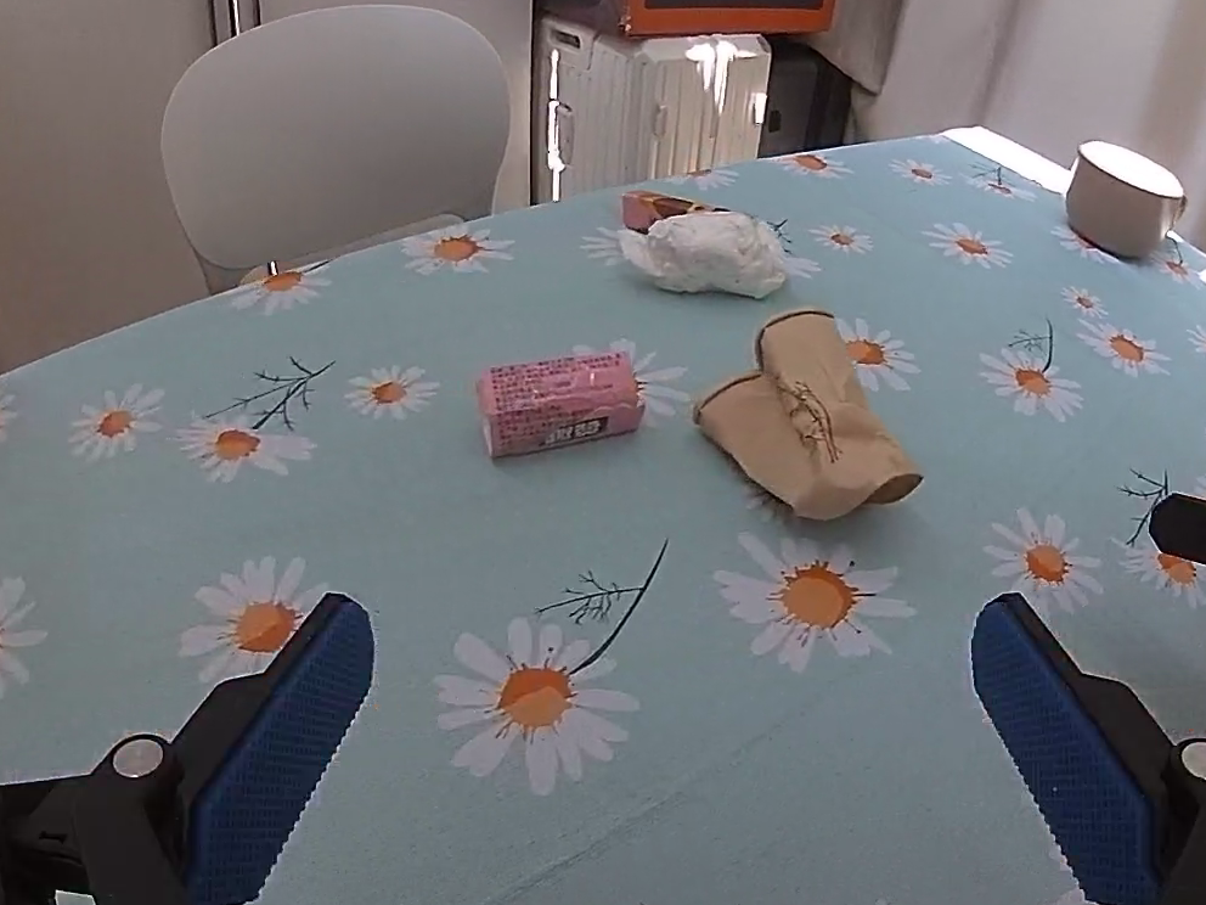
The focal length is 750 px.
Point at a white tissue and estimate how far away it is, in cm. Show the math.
Position in the image: (708, 249)
Edge pixels: (625, 254), (783, 254)
Span in the image = 783 - 625 = 158 px
Real span ≈ 8.4 cm
Depth = focal length * real span / span in the image = 750 * 8.4 / 158 = 39.9 cm
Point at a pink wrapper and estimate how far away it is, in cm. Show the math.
Position in the image: (546, 404)
Edge pixels: (482, 415), (637, 386)
Span in the image = sqrt((637 - 482)^2 + (415 - 386)^2) = 158 px
Real span ≈ 6.2 cm
Depth = focal length * real span / span in the image = 750 * 6.2 / 158 = 29.4 cm
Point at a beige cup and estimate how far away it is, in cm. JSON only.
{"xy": [1120, 201], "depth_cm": 49.3}
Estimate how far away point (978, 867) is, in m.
0.180
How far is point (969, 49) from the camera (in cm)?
103.7
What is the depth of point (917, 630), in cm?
25.0
